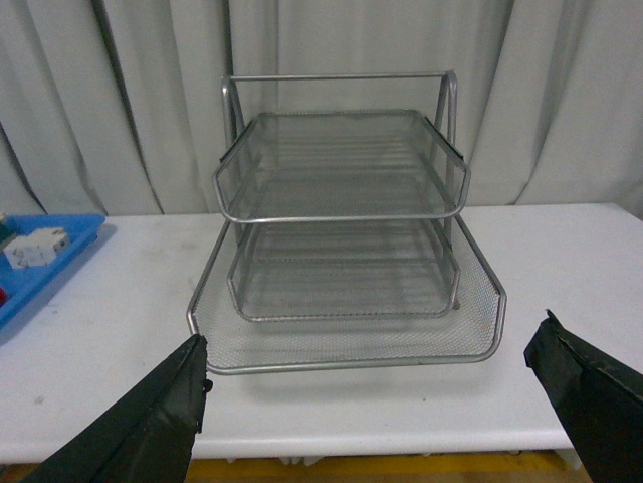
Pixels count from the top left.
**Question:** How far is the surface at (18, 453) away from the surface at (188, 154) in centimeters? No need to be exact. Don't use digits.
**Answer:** Forty-eight centimetres

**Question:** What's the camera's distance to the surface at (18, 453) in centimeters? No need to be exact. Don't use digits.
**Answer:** Thirty-seven centimetres

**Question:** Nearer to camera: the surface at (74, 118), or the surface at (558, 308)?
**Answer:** The surface at (558, 308)

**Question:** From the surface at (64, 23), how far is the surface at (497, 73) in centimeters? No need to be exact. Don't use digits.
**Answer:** Sixty-four centimetres

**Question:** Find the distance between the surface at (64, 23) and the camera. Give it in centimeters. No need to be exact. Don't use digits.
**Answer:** Fifty-six centimetres

